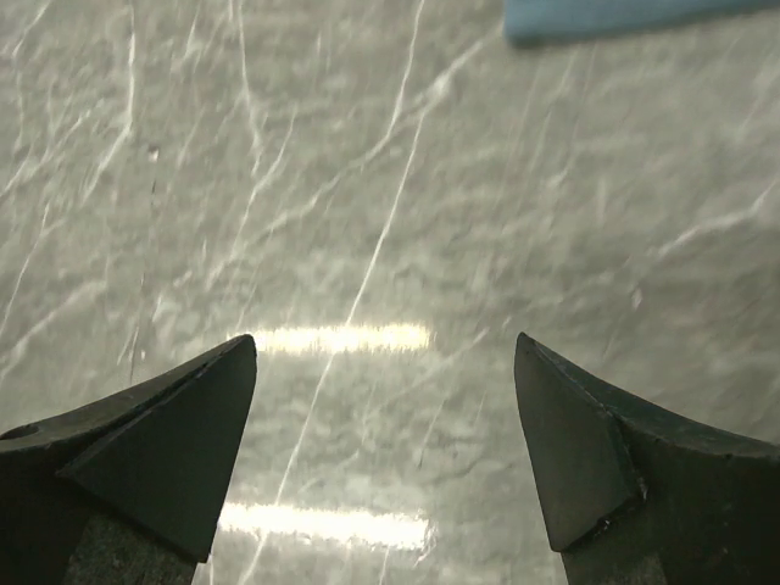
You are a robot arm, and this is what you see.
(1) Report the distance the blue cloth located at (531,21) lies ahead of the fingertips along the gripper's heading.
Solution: 23.2 centimetres
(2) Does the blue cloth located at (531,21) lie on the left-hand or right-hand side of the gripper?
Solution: right
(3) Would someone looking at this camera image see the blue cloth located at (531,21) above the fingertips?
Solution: yes
